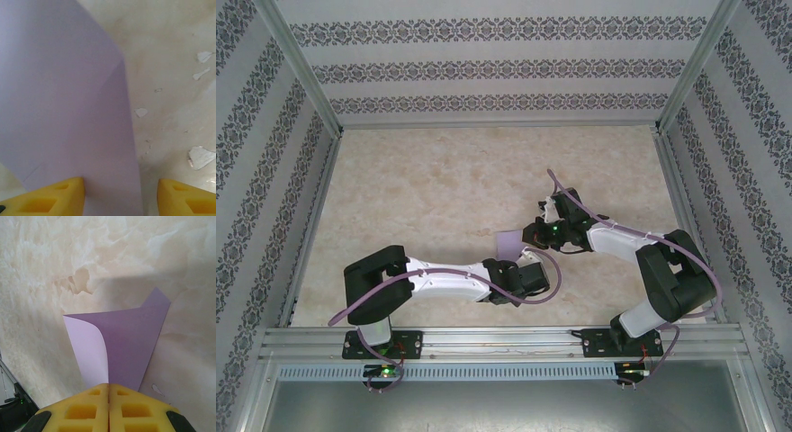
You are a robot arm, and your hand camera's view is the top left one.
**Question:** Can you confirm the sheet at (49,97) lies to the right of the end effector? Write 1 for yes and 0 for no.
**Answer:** 0

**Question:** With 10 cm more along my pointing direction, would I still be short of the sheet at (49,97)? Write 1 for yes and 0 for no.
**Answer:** 0

